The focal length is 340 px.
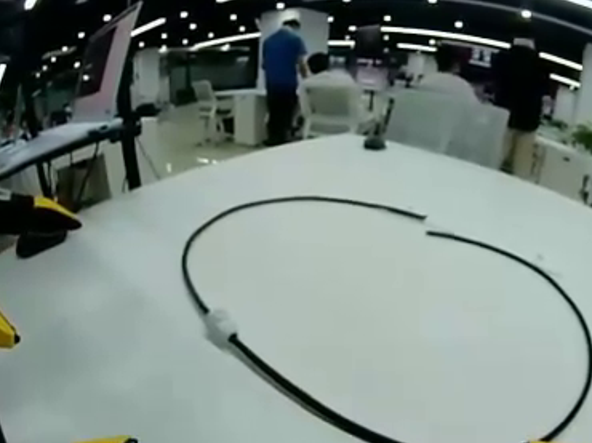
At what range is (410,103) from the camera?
1.252m

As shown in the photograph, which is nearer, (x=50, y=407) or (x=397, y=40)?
(x=50, y=407)

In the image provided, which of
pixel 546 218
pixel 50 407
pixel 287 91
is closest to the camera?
pixel 50 407

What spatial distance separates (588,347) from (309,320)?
311 millimetres

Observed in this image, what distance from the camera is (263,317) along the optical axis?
303mm

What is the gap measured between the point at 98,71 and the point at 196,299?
0.632 m

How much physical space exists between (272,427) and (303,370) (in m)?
0.058

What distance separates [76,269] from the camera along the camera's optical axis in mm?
379

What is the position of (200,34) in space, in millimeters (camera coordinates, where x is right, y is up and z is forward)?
(-1783, 3582, 5506)

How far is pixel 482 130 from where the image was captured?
3.539ft

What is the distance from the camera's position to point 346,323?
29.6 centimetres

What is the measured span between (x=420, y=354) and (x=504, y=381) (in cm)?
8.1

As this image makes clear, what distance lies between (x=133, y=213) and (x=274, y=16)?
20.811ft

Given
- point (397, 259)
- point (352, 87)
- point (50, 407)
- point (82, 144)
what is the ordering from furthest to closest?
point (352, 87) → point (82, 144) → point (397, 259) → point (50, 407)

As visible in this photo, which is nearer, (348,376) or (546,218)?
(348,376)

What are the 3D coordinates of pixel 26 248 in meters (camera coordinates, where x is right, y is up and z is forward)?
(-0.424, -0.018, 0.409)

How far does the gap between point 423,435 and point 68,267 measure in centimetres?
45.5

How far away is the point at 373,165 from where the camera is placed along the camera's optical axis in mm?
827

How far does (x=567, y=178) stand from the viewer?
245.6 centimetres

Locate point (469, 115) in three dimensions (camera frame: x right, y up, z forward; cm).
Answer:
(62.8, 42.0, 110.6)

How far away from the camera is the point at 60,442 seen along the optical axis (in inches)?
6.42

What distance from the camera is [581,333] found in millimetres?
268

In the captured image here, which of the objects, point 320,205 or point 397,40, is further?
point 397,40
